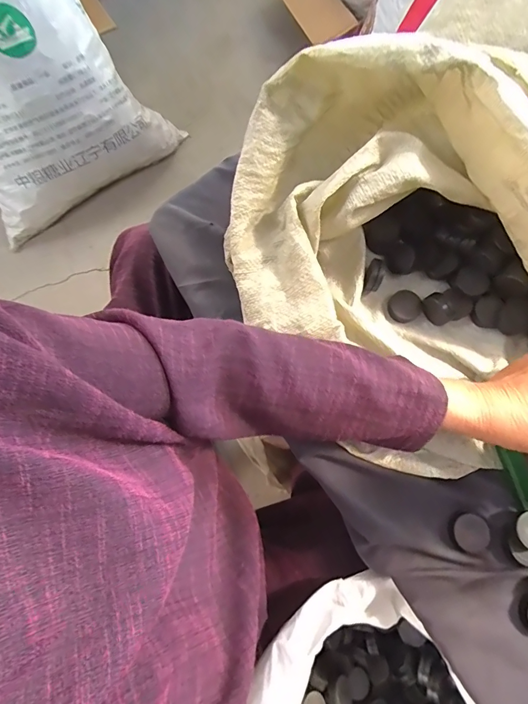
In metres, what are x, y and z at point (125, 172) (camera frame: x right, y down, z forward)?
(-0.360, -0.468, 1.015)

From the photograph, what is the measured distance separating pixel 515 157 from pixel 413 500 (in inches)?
11.91

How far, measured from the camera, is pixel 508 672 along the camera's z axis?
0.341 metres

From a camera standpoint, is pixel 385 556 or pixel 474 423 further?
pixel 385 556

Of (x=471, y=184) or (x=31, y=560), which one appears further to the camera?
(x=471, y=184)

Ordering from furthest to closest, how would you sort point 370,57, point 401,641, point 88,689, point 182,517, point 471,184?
point 401,641 > point 471,184 > point 370,57 > point 182,517 > point 88,689

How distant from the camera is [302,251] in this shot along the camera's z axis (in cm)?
35.5

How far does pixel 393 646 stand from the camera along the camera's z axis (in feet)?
1.635

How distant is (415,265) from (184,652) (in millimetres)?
395

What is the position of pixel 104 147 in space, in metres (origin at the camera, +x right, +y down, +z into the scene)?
(-0.371, -0.478, 0.908)

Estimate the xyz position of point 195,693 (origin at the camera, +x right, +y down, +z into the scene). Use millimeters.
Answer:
(-43, 216, 246)

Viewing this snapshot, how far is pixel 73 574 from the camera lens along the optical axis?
199mm

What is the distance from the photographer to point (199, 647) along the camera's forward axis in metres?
0.262

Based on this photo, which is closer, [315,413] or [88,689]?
[88,689]

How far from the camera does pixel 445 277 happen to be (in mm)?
422

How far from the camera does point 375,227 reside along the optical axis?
0.411 metres

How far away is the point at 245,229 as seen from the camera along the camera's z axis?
0.379 m

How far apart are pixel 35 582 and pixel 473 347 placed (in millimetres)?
409

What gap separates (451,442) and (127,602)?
0.302 m

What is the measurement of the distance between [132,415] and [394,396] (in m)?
0.197

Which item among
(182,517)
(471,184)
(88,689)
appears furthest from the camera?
(471,184)

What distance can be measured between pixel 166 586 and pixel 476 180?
404mm

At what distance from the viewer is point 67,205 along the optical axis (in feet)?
3.292
